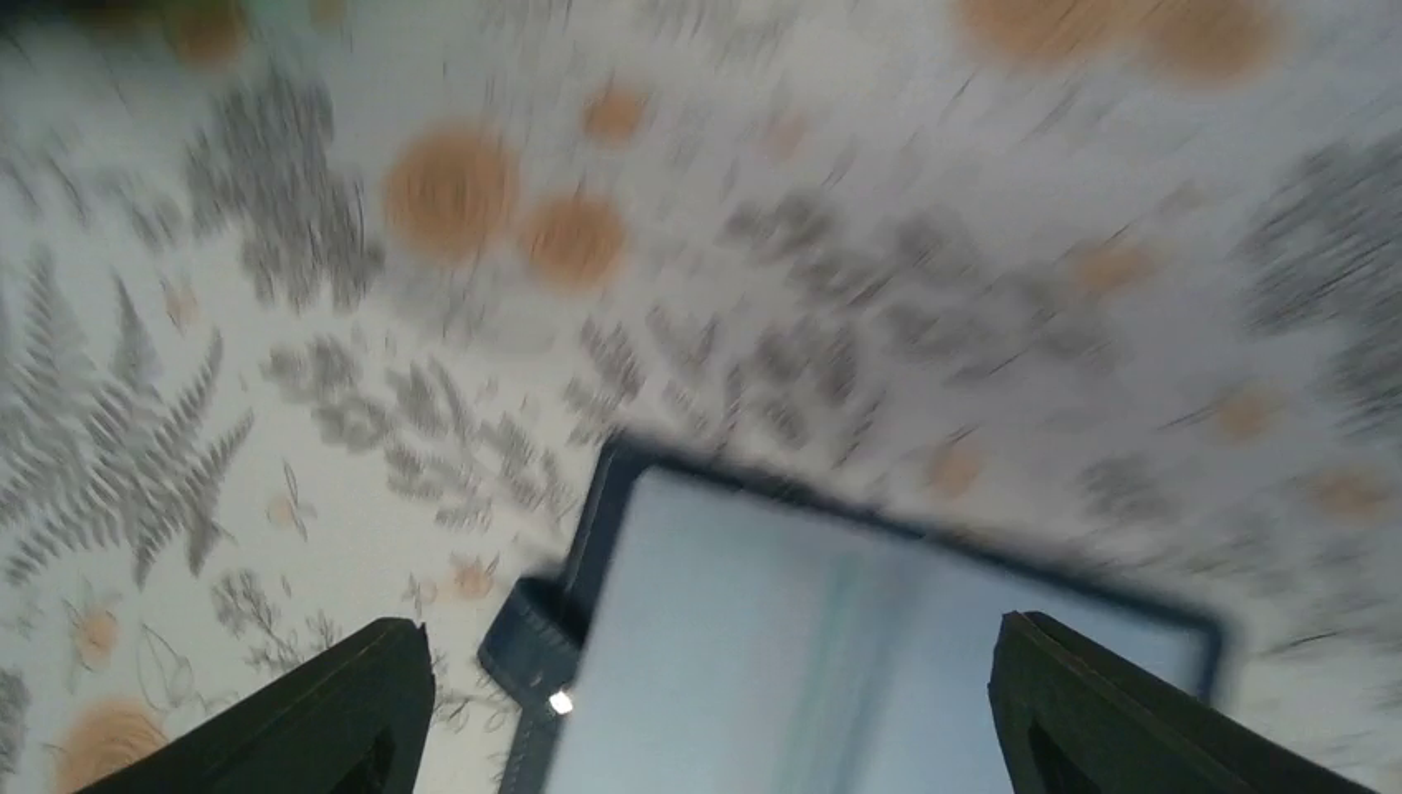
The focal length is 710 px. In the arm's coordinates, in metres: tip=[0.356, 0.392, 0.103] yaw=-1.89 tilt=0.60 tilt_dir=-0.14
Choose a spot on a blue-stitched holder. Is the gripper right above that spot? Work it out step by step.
Blue-stitched holder: at (533, 644)
Spot straight below the gripper: (764, 588)
Error right in the image ≈ -0.058 m
Error up in the image ≈ -0.014 m
Image right, in the arm's axes = (cos(yaw), sin(yaw)) = (cos(-1.89), sin(-1.89)) = (-0.314, -0.949)
Image up, in the arm's axes = (-sin(yaw), cos(yaw)) = (0.949, -0.314)
Move = error right × image right + error up × image up = -0.058 × (-0.314, -0.949) + (-0.014) × (0.949, -0.314) = (0.005, 0.059) m
New position = tip + move = (0.356, 0.392) + (0.005, 0.059) = (0.361, 0.451) m
Distance to move = √(0.005² + 0.059²) = 0.059 m
Lined up (within 0.02 m)? 0.059 ≥ 0.02, so no
